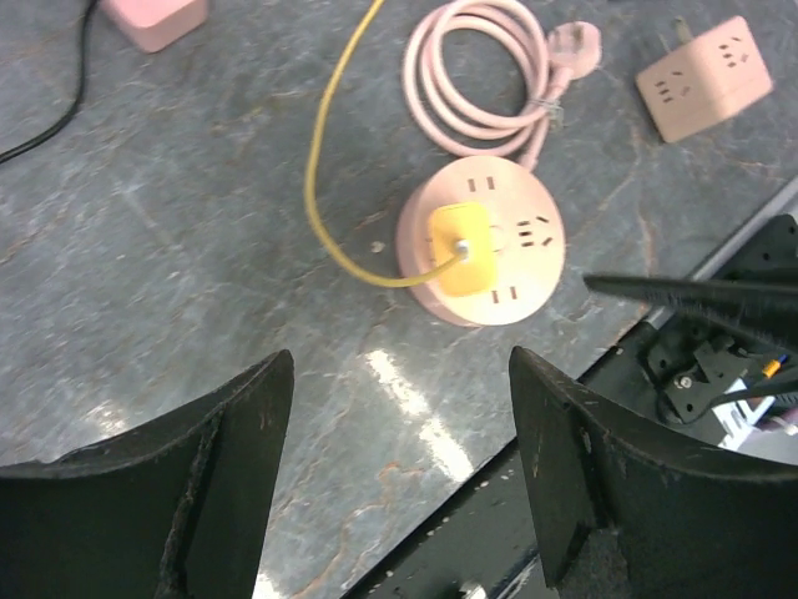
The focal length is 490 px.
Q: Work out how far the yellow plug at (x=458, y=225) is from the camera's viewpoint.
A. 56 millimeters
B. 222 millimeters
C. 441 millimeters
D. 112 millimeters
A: B.
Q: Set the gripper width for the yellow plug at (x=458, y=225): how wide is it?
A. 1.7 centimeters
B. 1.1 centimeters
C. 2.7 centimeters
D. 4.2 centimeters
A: C.
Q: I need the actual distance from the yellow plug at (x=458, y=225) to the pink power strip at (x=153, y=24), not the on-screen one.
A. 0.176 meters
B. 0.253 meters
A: A.
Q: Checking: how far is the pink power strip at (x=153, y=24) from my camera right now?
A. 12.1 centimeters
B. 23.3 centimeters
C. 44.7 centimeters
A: B.
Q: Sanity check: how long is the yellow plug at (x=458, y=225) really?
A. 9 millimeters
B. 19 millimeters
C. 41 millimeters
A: C.
